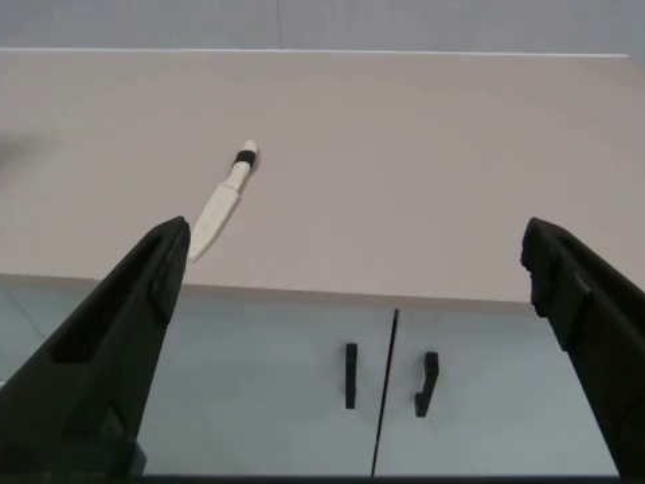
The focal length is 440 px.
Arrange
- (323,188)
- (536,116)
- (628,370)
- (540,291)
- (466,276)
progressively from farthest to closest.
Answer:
1. (536,116)
2. (323,188)
3. (466,276)
4. (540,291)
5. (628,370)

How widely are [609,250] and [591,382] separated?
0.37 m

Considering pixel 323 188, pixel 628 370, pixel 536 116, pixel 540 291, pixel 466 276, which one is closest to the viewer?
pixel 628 370

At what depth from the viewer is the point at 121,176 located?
1.647ft

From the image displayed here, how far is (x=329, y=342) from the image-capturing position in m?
0.43

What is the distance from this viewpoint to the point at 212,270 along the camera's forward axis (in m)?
0.39

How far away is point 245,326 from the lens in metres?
0.43

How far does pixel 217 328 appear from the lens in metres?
0.43

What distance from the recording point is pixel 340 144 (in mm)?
542

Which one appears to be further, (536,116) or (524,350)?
(536,116)

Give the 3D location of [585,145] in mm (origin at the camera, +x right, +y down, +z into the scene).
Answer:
(325, -119, 532)

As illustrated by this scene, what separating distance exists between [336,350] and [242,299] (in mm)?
122

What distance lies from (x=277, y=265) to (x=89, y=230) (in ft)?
0.65

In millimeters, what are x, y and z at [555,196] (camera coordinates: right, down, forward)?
(247, -47, 457)

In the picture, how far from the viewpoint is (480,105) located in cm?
61.3

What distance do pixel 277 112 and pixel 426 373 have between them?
15.48 inches

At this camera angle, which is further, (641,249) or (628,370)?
(641,249)

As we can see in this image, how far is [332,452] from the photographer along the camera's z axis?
2.165ft

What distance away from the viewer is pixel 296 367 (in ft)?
1.57

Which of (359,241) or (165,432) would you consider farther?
(165,432)

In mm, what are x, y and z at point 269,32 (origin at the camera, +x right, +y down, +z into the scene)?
(-98, -383, 797)

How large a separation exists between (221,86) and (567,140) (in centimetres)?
49.7

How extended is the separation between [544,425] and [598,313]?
538 millimetres
